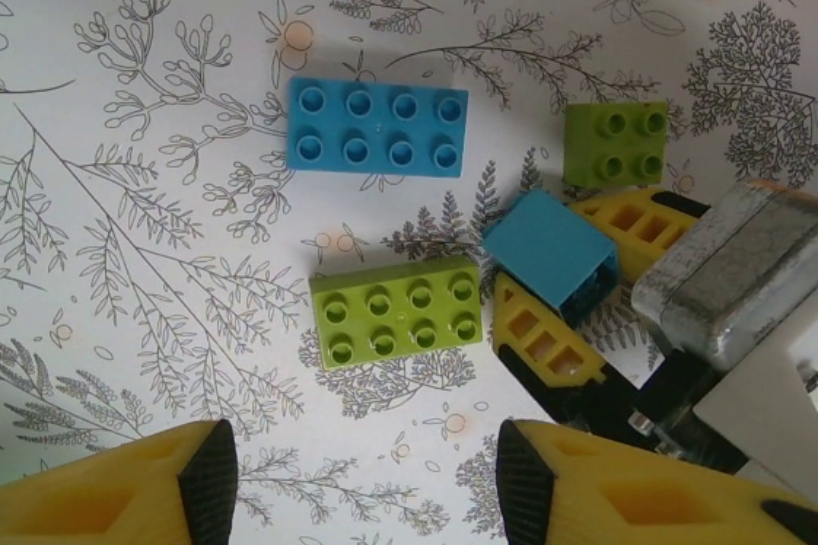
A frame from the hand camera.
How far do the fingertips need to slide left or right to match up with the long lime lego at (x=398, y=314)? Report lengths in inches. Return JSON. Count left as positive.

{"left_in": -0.5}

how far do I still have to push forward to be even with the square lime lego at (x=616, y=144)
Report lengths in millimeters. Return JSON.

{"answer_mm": 139}

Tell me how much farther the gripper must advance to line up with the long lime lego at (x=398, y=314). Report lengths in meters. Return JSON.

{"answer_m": 0.111}

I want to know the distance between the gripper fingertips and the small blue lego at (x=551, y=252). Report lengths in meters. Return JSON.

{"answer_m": 0.139}

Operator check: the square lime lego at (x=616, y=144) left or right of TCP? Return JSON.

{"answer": "right"}

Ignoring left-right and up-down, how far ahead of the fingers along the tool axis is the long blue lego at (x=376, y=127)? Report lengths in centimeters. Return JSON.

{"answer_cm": 12.7}

